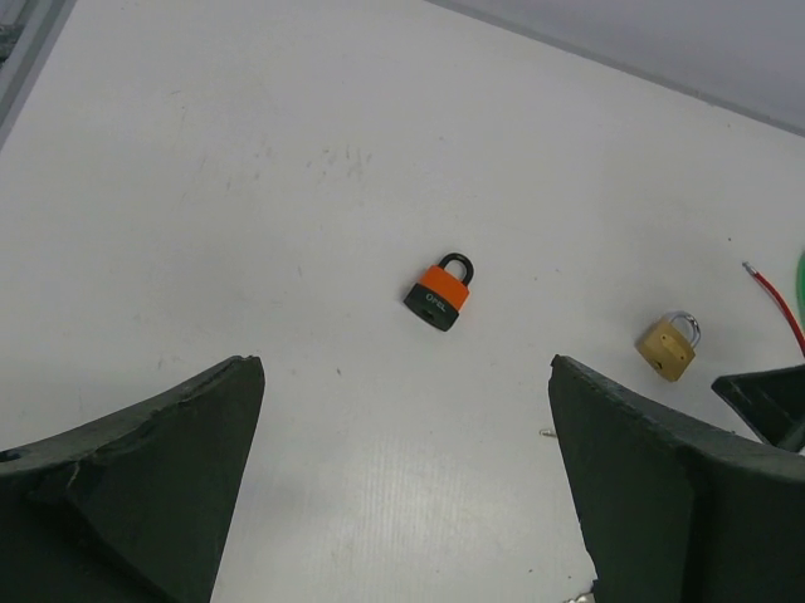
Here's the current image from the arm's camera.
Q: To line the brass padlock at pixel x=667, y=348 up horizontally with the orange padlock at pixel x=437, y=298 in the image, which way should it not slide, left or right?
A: Right
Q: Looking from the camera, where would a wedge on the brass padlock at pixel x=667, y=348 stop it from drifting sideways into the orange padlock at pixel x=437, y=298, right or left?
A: Left
